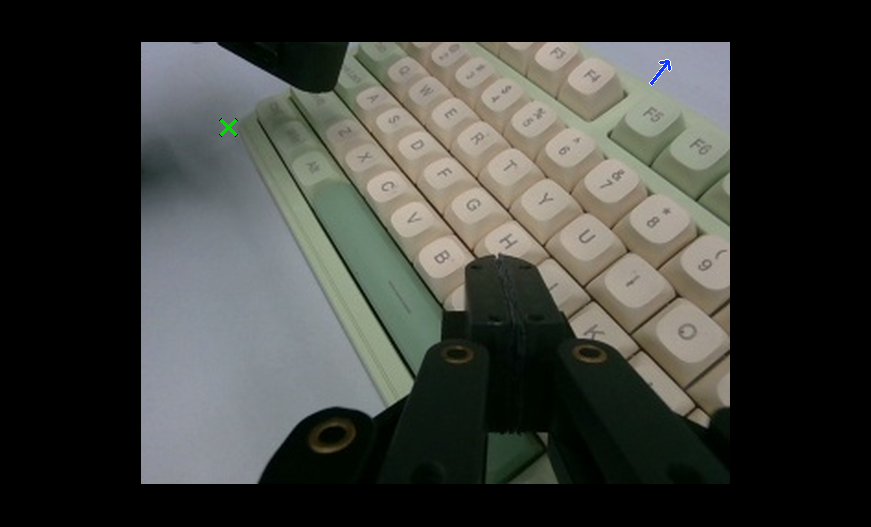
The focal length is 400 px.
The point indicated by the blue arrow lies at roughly 18.8 centimeters from the camera.
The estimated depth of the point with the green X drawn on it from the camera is 23.3 centimeters.
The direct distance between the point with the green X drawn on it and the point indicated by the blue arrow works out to 23.6 centimeters.
